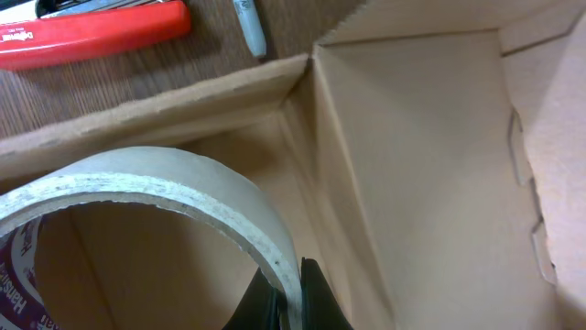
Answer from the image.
Question: Where along the depth axis is the surface at x=404, y=36, counting from the camera?
a: 4 cm
b: 11 cm
c: 7 cm
Answer: b

Question: Find the depth of the surface at x=292, y=42.
a: 11 cm
b: 18 cm
c: 32 cm
Answer: b

Question: From the camera, how far is the surface at x=472, y=86?
a: 14 cm
b: 21 cm
c: 52 cm
d: 33 cm
Answer: a

Question: Work out how far the surface at x=158, y=288 is from the camera's viewpoint.
a: 40 cm
b: 26 cm
c: 18 cm
d: 60 cm
Answer: c

Question: How far is the surface at x=142, y=48 from where the picture was taken?
a: 17 cm
b: 33 cm
Answer: a

Question: distance from camera to the surface at x=232, y=252?
a: 18 cm
b: 9 cm
c: 4 cm
Answer: a

